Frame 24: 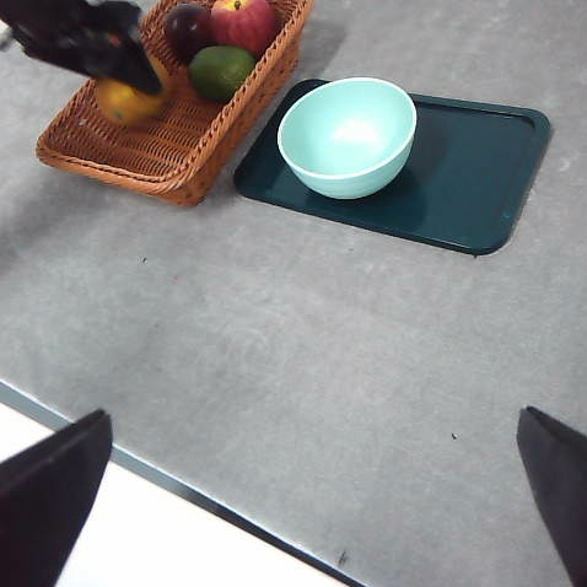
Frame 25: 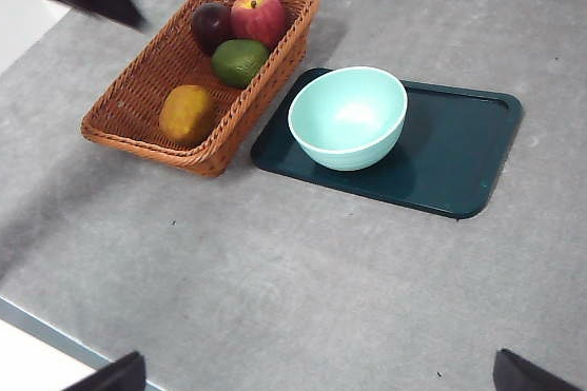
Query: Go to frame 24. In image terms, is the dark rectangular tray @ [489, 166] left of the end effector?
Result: No.
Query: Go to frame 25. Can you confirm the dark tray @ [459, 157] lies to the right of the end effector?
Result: Yes.
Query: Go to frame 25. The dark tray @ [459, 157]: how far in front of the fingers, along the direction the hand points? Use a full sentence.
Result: In the gripper's forward direction, the gap from the tips to the dark tray @ [459, 157] measures 37.9 cm.
